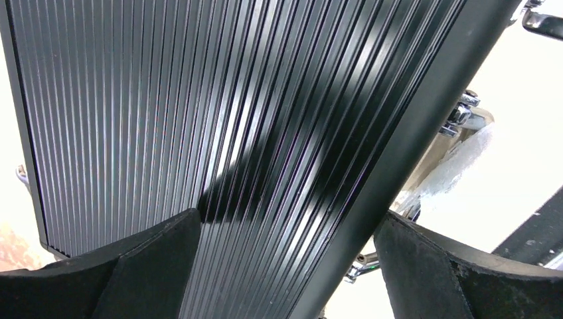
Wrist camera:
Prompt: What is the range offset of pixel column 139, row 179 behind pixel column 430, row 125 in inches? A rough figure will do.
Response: Roughly 2 inches.

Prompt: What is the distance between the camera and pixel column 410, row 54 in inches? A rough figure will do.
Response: Roughly 4 inches.

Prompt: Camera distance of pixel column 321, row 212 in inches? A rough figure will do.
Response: Roughly 5 inches.

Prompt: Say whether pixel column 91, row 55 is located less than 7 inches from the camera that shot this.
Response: Yes.

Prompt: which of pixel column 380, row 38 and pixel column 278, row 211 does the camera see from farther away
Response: Pixel column 278, row 211.

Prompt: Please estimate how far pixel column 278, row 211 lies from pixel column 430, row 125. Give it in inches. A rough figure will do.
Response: Roughly 3 inches.

